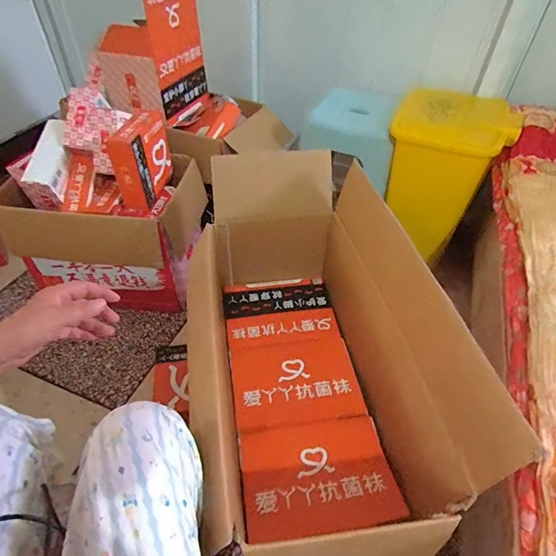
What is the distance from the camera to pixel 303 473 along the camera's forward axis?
69.6cm

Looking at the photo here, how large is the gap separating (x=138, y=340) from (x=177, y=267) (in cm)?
23.7

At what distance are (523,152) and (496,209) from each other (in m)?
0.202

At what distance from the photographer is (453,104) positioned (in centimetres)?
108.4

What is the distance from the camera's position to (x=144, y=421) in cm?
48.0

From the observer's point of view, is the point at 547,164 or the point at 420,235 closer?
the point at 547,164

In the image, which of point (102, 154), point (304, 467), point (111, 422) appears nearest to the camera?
point (111, 422)

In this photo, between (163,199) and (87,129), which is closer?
(87,129)

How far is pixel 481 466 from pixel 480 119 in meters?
0.918

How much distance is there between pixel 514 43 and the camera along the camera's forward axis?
1.130 metres

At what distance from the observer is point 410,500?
62.1 cm

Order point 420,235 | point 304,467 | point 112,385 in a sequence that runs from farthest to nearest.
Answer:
point 420,235 → point 112,385 → point 304,467

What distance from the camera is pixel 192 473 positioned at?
499mm

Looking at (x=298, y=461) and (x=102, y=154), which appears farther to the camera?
(x=102, y=154)

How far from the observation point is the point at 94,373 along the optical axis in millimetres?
1019

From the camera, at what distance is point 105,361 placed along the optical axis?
1.039 meters

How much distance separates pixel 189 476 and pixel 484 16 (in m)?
1.386

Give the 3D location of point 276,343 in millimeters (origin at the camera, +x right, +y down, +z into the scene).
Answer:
(-4, 150, 894)

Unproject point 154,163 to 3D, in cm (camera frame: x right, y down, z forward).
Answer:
(-30.8, -28.4, 97.2)

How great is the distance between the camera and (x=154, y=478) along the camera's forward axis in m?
0.440

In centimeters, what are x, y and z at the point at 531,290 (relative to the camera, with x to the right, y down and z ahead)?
(46.3, 2.3, 71.5)

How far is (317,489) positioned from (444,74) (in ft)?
4.154

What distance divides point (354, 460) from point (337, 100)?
1023mm
